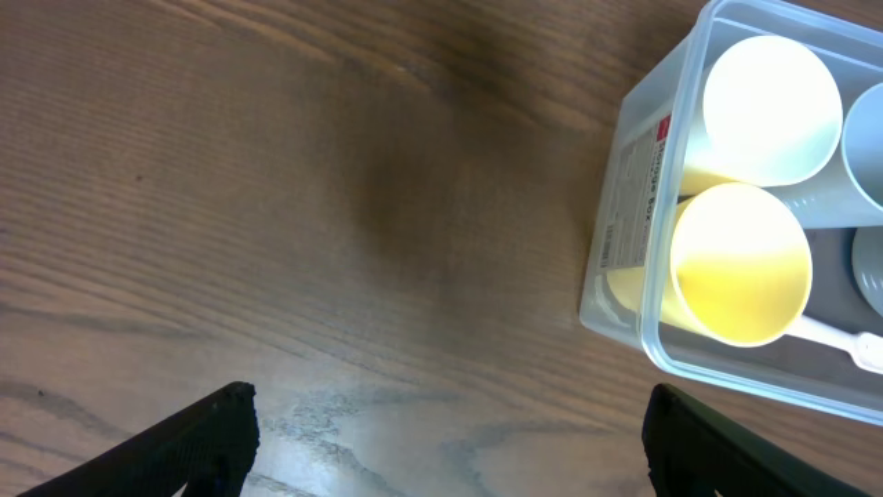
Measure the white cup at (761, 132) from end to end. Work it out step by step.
Real size ~ 7.4 cm
Edge pixels: (761, 36), (761, 185)
Size in pixels = 185 - 36 = 149 px
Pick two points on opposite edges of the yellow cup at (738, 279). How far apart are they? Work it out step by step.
Real size ~ 7.7 cm
Edge pixels: (728, 343), (753, 186)
Size in pixels = sqrt((753 - 728)**2 + (343 - 186)**2) = 159 px
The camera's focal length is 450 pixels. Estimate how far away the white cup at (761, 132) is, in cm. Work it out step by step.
Distance from the camera = focal length * real size / size in pixels = 450 * 7.4 / 149 = 22.3 cm
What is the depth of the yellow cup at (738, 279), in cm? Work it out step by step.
Distance from the camera = focal length * real size / size in pixels = 450 * 7.7 / 159 = 21.8 cm
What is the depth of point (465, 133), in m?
0.291
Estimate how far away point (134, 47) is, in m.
0.267
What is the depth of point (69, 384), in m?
0.249
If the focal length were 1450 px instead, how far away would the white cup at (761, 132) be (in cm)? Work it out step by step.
Distance from the camera = focal length * real size / size in pixels = 1450 * 7.4 / 149 = 72.0 cm
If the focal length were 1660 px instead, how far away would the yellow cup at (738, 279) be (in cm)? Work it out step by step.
Distance from the camera = focal length * real size / size in pixels = 1660 * 7.7 / 159 = 80.4 cm
